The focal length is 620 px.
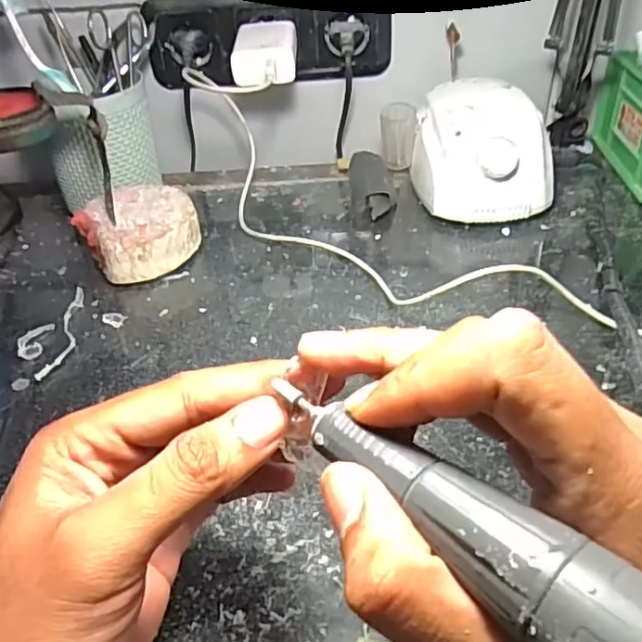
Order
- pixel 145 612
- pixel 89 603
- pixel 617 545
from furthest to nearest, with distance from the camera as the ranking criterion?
pixel 145 612 → pixel 89 603 → pixel 617 545

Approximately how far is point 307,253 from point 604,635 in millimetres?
404

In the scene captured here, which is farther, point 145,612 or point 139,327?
point 139,327

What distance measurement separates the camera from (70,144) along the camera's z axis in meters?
0.50

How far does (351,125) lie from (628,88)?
0.26 m

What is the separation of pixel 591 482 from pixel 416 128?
45.7 cm

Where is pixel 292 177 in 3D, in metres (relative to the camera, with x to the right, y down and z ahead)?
(-0.028, -0.141, 0.608)

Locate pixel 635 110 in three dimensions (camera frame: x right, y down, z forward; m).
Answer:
(0.277, -0.186, 0.546)

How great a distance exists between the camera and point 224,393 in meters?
0.20

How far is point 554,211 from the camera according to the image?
1.713 feet

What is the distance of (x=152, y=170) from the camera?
0.56 meters

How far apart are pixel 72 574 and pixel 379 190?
430mm

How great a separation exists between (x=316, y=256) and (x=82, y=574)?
35.8 cm

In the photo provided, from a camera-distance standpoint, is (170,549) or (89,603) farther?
(170,549)

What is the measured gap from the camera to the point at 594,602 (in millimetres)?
117

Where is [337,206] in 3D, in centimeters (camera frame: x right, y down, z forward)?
(1.4, -10.2, 54.9)

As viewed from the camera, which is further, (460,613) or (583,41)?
(583,41)

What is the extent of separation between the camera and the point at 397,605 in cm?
13.1

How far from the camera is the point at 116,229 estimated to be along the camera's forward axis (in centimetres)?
46.7

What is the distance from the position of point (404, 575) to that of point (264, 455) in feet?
0.22

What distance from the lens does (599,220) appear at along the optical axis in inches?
19.98

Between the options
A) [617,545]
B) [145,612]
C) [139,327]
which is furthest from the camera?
[139,327]

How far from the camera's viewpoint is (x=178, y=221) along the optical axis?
18.57 inches
